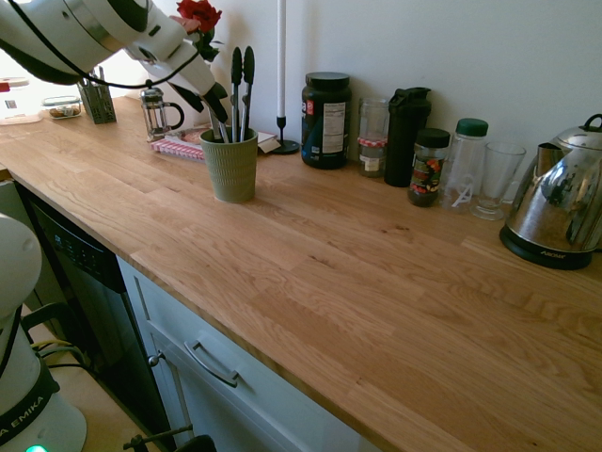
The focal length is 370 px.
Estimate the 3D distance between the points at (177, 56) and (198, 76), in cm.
4.1
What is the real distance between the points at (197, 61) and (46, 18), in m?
0.198
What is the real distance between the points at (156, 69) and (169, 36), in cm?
13.7
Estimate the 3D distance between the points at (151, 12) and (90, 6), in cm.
13.4
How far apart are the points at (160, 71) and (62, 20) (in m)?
0.219
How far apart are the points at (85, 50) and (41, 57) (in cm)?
5.9
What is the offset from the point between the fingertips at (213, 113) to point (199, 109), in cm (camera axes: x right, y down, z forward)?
-3.2, -1.4, 1.9
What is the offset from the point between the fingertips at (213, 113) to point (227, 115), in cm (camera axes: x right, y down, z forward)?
3.5, 1.3, -2.9
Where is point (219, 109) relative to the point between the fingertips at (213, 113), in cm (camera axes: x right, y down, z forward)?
2.5, 0.8, -5.1
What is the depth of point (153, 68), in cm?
68.1
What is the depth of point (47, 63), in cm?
49.0
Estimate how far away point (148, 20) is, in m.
0.559
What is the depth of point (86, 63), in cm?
50.4
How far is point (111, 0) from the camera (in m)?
0.456
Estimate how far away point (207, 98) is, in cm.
66.8
